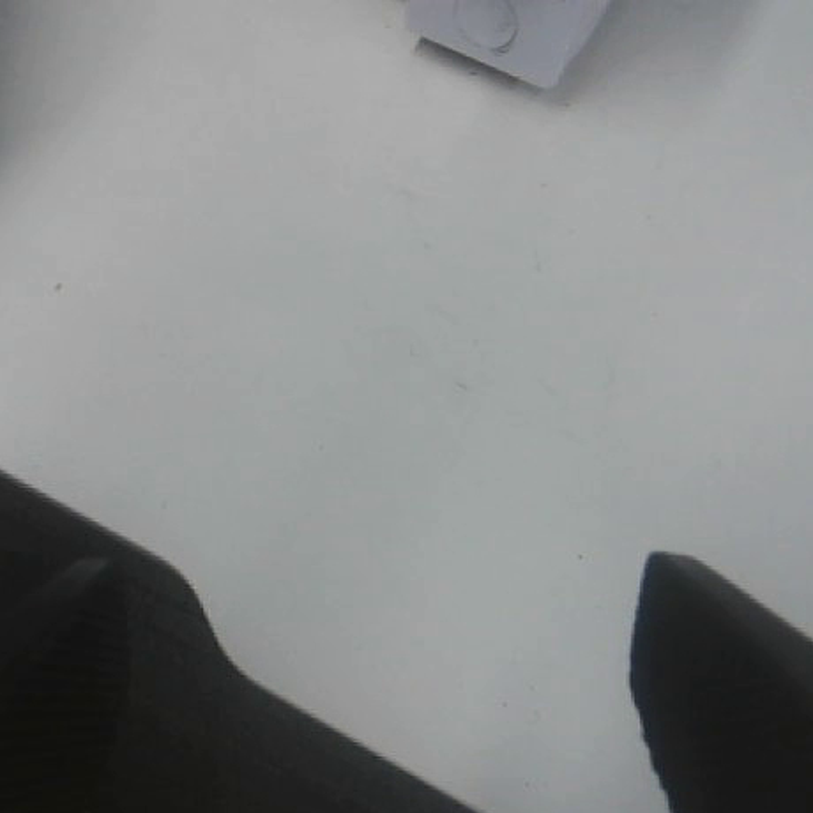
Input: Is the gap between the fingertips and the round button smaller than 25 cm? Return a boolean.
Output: false
